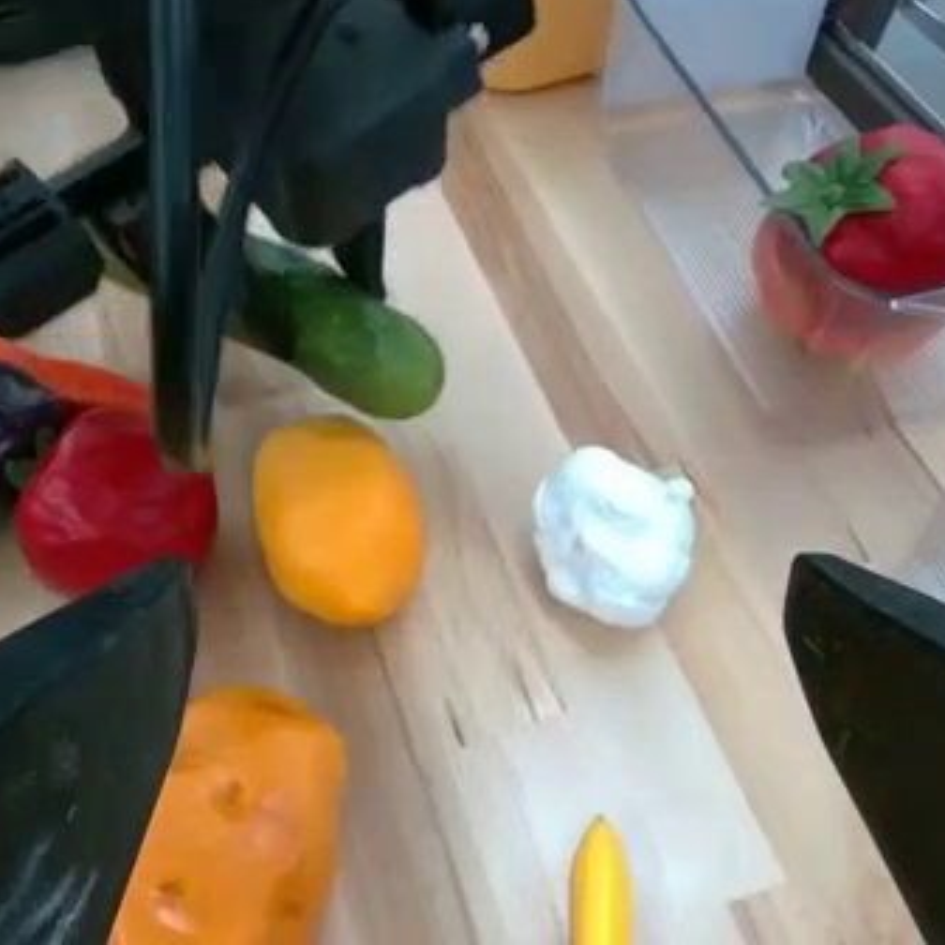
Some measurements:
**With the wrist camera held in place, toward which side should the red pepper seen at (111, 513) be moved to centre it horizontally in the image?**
Right

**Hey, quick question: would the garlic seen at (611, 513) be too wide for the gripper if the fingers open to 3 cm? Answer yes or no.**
Yes

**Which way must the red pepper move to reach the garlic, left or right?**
Right

